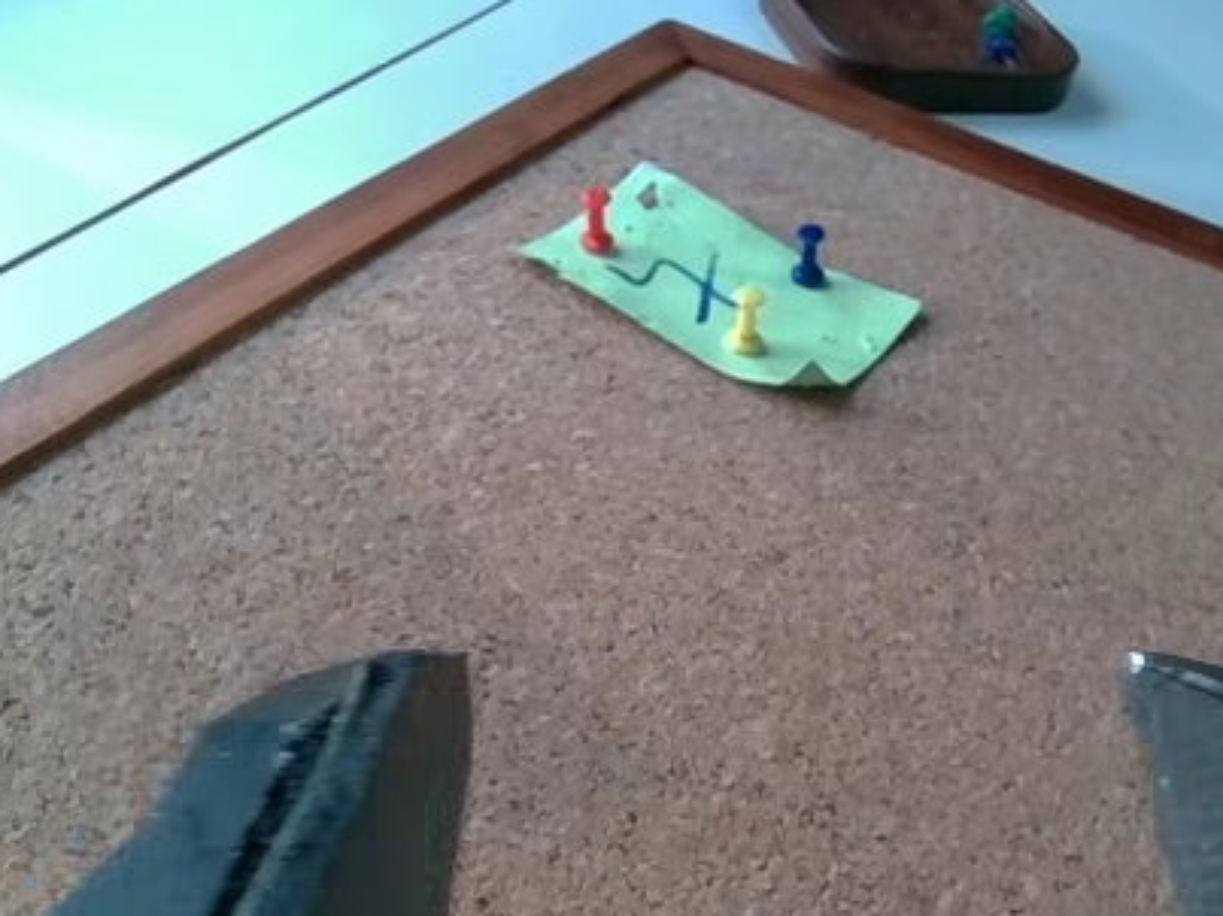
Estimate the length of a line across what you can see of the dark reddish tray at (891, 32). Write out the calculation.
Real span ~ 10.1 cm
Opposite edges: (769, 20), (1077, 51)
Span in the image = sqrt((1077 - 769)**2 + (51 - 20)**2) = 310 px
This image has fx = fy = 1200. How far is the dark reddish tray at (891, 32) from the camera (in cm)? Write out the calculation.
Distance = focal length * real span / span in the image = 1200 * 10.1 / 310 = 39.1 cm
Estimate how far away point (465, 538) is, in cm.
20.0
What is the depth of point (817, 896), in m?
0.162
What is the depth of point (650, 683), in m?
0.184
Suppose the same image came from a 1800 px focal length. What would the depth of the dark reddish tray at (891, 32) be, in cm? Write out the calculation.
Distance = focal length * real span / span in the image = 1800 * 10.1 / 310 = 58.6 cm
